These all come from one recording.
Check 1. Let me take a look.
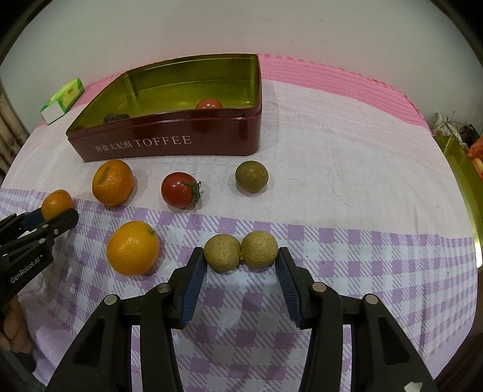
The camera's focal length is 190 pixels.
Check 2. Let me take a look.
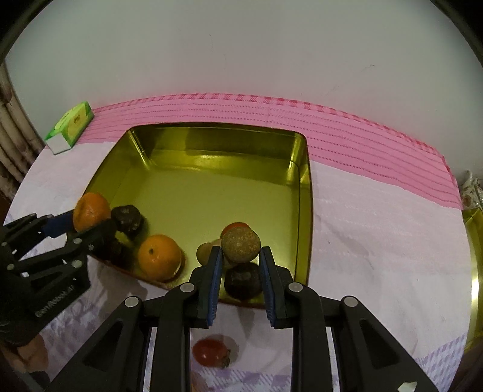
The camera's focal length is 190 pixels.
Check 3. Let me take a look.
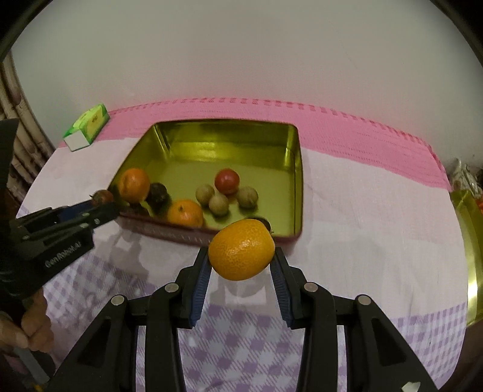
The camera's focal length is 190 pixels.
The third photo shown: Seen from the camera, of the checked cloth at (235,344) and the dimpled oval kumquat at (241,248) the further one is the checked cloth.
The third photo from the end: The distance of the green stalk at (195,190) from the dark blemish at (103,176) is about 8 centimeters.
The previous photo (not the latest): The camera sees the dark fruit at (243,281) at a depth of 13 centimeters.
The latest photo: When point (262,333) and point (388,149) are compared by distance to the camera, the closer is point (262,333).
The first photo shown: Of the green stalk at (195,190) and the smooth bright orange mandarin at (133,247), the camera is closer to the smooth bright orange mandarin.
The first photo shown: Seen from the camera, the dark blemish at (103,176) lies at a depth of 12 centimeters.
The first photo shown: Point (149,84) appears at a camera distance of 25 centimeters.
